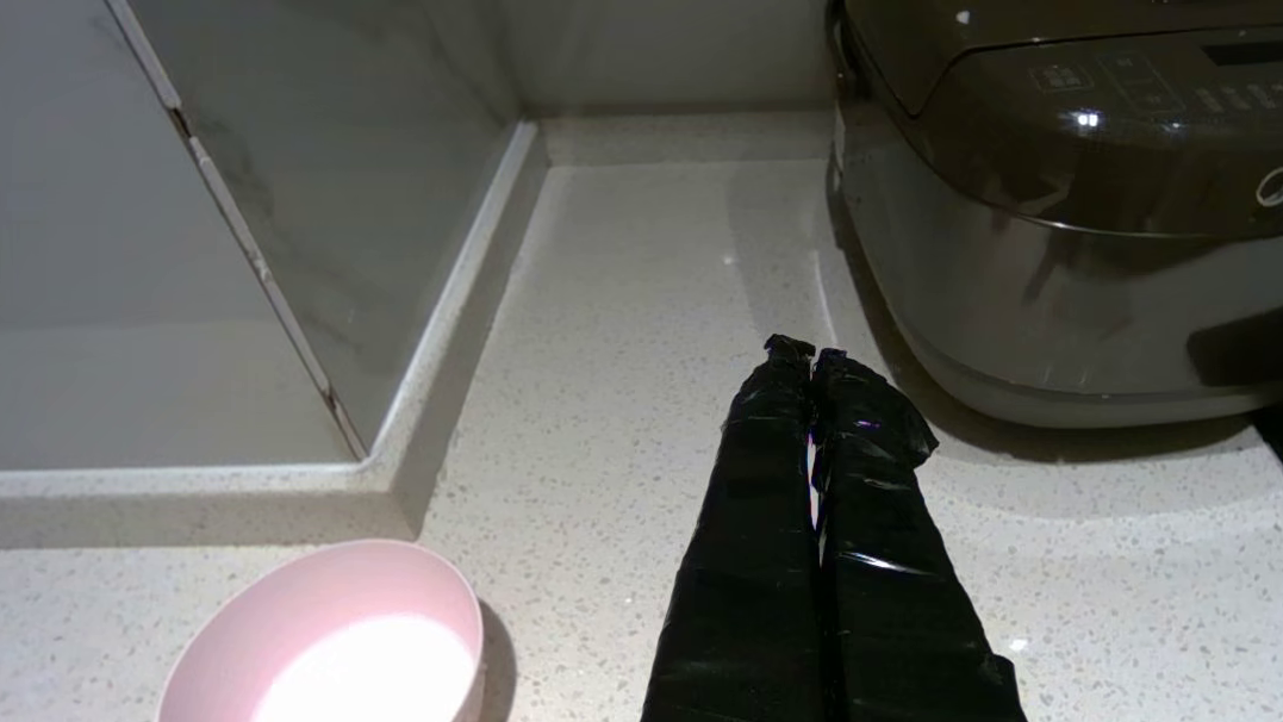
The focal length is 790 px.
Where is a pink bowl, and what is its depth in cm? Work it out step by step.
Location: (324, 684)
Endpoints: (170, 674), (484, 684)
Apparent size = √((484 - 170)² + (684 - 674)²) = 314 px
True size ≈ 11.7 cm
Distance from the camera = focal length · true size / apparent size = 790 · 11.7 / 314 = 29.4 cm
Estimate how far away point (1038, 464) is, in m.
0.404
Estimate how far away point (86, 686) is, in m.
0.334
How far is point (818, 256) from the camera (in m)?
0.532
